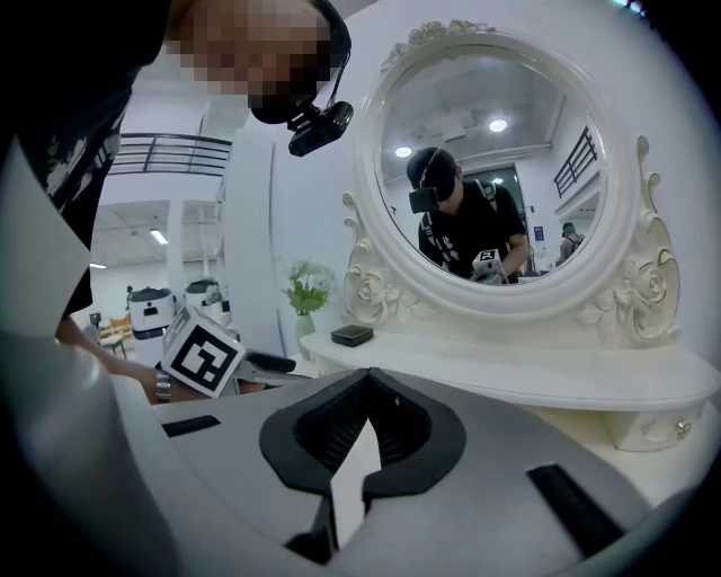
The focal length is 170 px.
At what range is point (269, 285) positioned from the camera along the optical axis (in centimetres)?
82.3

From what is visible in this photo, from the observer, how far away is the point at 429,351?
0.249 meters

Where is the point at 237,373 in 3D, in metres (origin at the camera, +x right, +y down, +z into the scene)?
(-0.146, 0.099, 0.153)

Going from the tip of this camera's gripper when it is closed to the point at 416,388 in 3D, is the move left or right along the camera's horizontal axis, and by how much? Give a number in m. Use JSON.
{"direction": "right", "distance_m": 0.033}

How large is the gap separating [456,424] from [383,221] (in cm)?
31.2

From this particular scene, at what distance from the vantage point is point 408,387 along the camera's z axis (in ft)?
0.264

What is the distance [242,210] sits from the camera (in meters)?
0.707

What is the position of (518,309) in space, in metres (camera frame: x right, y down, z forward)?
(0.206, 0.031, 0.183)

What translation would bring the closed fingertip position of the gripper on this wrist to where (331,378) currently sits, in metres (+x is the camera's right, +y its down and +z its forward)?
(-0.014, 0.002, -0.013)

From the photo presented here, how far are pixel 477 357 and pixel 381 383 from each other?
0.650 ft

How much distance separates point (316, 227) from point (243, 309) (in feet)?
1.868

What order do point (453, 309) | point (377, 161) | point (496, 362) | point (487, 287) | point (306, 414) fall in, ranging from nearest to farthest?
point (306, 414)
point (496, 362)
point (487, 287)
point (453, 309)
point (377, 161)

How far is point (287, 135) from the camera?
651 mm

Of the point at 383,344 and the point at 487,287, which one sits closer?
the point at 487,287

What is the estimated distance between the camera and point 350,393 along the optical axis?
0.081 meters

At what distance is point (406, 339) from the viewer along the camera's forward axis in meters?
0.302

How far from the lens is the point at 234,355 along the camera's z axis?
13.9cm

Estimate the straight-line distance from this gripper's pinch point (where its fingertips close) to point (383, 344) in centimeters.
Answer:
19.7

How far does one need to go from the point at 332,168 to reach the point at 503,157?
0.423 meters

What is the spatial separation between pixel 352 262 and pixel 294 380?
0.261 m

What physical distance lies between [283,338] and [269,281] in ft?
1.044

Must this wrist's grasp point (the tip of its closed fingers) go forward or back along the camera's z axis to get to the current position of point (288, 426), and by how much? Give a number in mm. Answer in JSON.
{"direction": "back", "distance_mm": 57}

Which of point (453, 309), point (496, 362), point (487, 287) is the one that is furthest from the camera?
point (453, 309)

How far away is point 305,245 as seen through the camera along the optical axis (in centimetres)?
56.7

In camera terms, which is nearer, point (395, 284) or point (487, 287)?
point (487, 287)

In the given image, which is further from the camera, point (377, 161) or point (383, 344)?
point (377, 161)

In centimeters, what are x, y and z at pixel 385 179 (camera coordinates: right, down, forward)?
(4.2, -23.2, 33.2)
